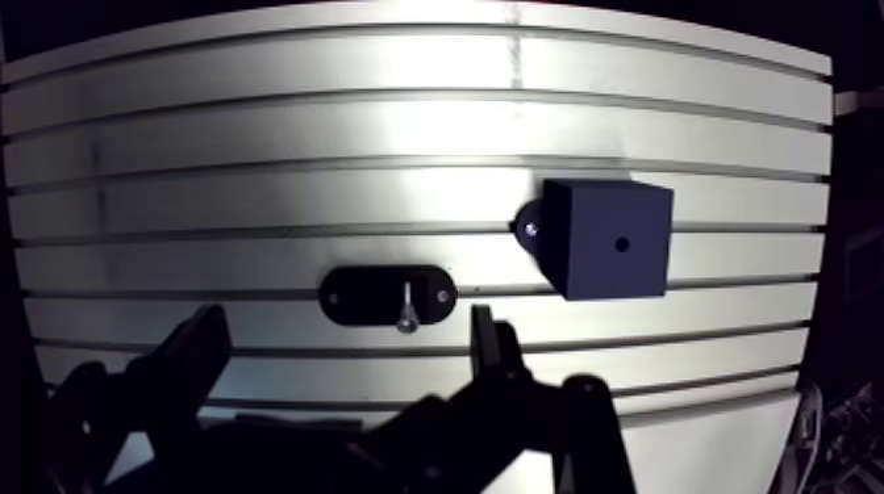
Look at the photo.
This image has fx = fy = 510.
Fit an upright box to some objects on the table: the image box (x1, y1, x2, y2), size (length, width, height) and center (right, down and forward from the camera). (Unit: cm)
- dark blue box: [538, 180, 674, 301]; [8.1, 7.8, 7.0]; [11.2, -1.2, 34.9] cm

